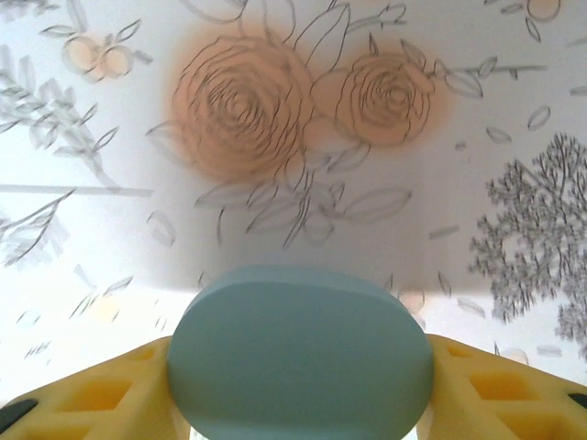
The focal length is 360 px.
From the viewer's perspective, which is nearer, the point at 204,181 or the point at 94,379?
the point at 94,379

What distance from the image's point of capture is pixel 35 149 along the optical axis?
107 millimetres

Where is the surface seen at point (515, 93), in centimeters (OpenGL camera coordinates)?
(6.3, 3.6, -10.2)

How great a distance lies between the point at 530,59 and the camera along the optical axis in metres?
0.10

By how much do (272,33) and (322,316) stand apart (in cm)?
7.8

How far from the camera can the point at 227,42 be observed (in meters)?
0.10

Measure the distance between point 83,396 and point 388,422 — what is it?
0.06 meters

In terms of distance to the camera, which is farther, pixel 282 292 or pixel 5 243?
pixel 5 243

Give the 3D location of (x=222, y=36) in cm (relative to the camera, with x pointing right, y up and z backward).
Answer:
(-2.1, 5.2, -10.0)

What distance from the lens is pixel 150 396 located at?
65mm

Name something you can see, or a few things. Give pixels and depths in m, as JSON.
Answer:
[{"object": "teal case", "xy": [298, 353], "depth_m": 0.074}, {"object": "table", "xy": [514, 110], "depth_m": 0.103}]

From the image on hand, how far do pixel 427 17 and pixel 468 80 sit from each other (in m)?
0.02

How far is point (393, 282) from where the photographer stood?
0.369 feet

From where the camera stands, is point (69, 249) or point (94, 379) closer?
point (94, 379)

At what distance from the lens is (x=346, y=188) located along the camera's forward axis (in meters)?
0.11

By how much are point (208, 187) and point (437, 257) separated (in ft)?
0.24

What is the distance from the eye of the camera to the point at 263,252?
111 millimetres

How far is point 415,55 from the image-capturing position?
0.10 m
